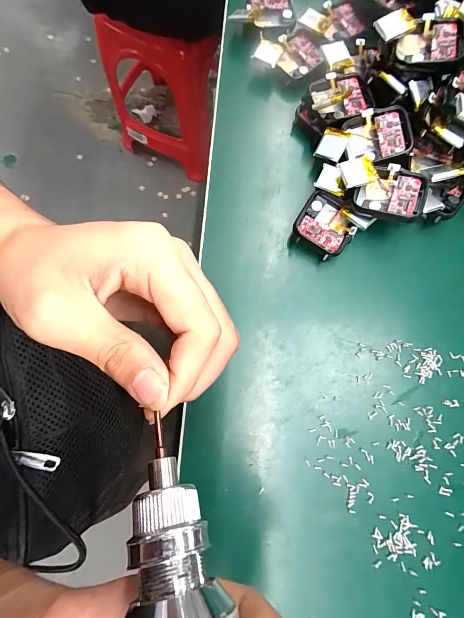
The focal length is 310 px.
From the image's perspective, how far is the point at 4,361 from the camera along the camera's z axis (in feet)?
0.753

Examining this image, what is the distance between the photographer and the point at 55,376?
247mm

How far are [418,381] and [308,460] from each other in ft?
0.285

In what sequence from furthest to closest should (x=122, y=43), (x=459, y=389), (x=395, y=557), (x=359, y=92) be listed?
(x=122, y=43), (x=359, y=92), (x=459, y=389), (x=395, y=557)

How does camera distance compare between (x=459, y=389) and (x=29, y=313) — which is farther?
(x=459, y=389)

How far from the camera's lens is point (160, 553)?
8.7 cm

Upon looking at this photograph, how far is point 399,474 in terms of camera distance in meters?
0.187

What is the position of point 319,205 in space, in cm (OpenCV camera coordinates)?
(6.0, -7.2, 21.5)

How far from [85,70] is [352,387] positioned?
1.379m

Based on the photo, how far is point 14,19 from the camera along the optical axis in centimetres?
115.6

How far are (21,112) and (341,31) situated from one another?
131.7 centimetres

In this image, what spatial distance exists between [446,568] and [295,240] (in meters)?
0.212

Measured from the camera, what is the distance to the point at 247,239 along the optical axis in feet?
0.734

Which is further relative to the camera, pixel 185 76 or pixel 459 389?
pixel 185 76

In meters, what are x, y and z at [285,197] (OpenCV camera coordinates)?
(0.039, -0.082, 0.228)

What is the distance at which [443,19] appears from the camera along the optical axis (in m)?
0.210

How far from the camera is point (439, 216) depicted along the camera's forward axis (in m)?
0.210

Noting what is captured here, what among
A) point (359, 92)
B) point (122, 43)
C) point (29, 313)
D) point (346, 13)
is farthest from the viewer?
point (122, 43)

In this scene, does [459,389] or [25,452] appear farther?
[25,452]

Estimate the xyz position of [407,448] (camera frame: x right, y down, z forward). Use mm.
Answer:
(108, 86, 190)

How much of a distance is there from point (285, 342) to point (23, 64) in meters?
1.406

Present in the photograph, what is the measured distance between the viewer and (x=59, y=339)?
4.67 inches

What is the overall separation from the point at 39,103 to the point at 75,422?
4.249ft
